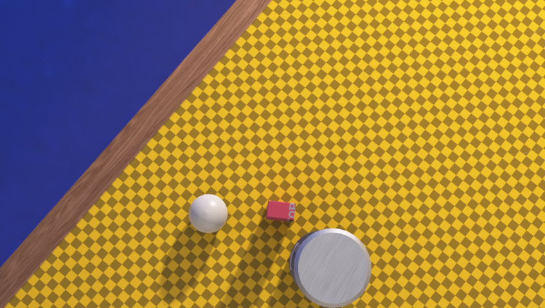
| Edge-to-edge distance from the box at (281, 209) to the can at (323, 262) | 2.0 cm |
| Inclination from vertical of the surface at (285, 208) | 90° |
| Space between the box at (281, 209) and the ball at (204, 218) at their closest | 4.3 cm |
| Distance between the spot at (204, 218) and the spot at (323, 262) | 14.5 cm |
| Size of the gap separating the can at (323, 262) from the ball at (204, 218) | 8.0 cm |
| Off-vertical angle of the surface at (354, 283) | 90° |
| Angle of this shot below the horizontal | 81° |
